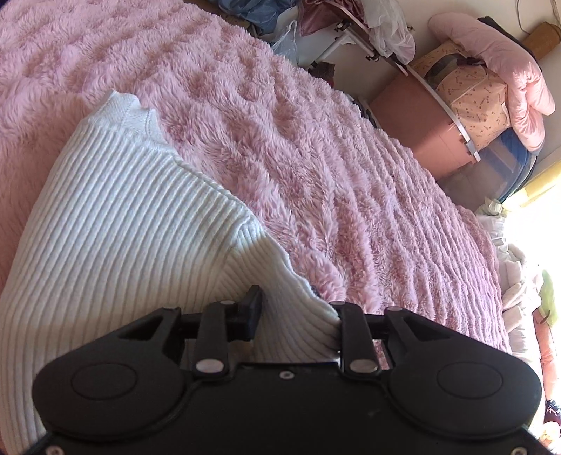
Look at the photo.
Find out if pixel column 404, row 160 is farther than 160cm from the camera
True or false? Answer: false
From the camera, how far is the white ribbed knit garment seen at column 116, row 224? (in cm) No need to be exact. Answer: 12cm
distance camera the pink box seen at column 420, row 129
(in cm) No need to be exact. Answer: 109cm
distance camera the patterned bag seen at column 473, row 94
(in cm) No need to be exact. Answer: 86cm
What's the depth of the pink fluffy blanket seen at column 315, row 147 in this frame? (in cm) No need to be exact. Answer: 35cm
Would pixel column 313, row 107 be more than 80cm from the camera in this shot? True or false? Answer: false
How far is pixel column 486, row 104 from where the picture was taken? (in cm) No need to be exact. Answer: 85cm
